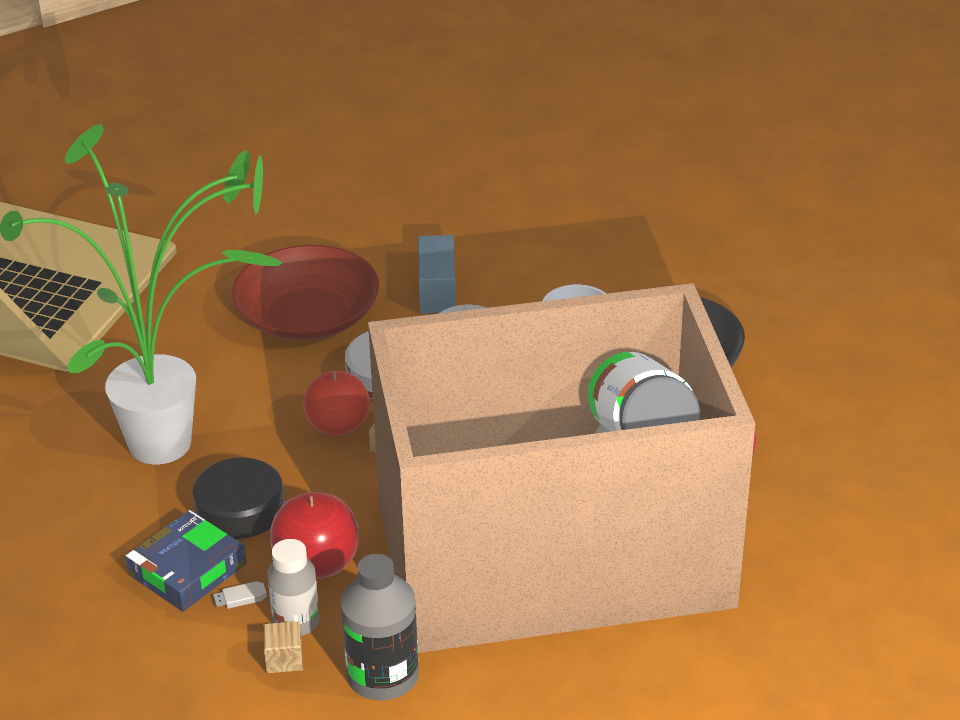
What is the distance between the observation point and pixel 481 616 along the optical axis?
1.744 m

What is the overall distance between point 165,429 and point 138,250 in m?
0.362

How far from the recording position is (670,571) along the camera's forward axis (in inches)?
68.94

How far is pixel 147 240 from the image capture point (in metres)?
2.238

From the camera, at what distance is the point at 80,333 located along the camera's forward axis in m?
2.106

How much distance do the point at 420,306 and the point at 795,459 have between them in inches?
17.55

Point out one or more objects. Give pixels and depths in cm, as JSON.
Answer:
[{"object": "block", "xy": [436, 273], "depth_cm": 212.3}, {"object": "plug", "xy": [241, 595], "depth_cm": 180.6}]

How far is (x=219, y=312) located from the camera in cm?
215.1

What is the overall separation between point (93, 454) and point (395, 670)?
45.0cm

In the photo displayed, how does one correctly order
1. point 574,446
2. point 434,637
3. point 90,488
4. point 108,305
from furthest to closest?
point 108,305
point 90,488
point 434,637
point 574,446

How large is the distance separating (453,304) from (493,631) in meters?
0.485

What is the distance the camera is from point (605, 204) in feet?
7.553

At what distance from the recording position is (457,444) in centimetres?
186.6

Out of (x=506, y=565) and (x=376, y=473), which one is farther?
(x=376, y=473)

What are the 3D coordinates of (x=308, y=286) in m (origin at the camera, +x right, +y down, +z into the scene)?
(-0.188, -0.081, 2.177)

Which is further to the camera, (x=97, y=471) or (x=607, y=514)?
(x=97, y=471)

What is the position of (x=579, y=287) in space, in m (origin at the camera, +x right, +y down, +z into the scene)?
(0.100, -0.073, 1.998)

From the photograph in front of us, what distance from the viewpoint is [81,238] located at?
2243 mm
